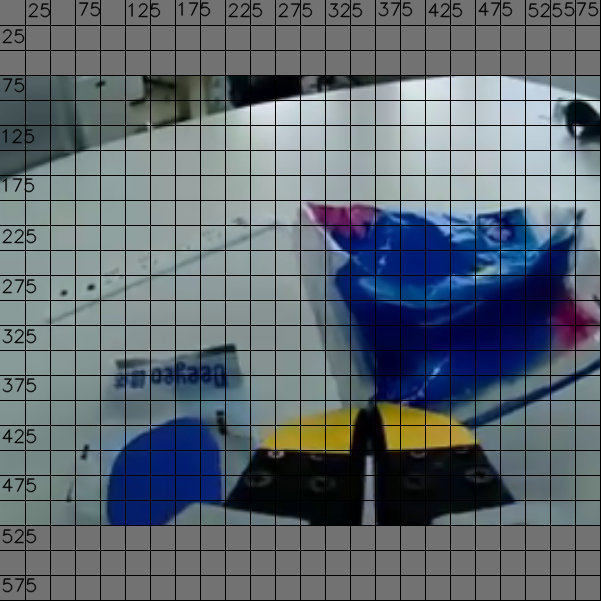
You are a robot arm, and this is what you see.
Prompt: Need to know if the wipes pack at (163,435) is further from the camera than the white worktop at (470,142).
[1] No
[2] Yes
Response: [1]

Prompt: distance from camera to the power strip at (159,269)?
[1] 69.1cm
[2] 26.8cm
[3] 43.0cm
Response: [3]

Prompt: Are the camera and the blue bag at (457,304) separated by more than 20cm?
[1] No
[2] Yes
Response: [1]

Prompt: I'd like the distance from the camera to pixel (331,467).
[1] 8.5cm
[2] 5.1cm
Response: [1]

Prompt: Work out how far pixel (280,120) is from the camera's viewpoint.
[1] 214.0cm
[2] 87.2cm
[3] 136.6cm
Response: [2]

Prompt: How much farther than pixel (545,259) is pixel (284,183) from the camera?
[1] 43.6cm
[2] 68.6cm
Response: [1]

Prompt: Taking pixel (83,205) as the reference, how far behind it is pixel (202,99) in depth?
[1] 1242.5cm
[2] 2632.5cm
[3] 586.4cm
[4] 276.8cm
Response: [4]

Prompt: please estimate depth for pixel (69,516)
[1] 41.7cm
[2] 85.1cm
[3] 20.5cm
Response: [3]

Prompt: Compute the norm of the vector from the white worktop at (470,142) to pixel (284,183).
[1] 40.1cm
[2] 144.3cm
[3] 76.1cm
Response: [1]

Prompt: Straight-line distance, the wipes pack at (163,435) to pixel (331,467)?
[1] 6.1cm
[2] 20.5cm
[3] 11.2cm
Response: [2]

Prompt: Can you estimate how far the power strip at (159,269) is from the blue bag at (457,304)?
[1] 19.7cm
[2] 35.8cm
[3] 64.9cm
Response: [2]

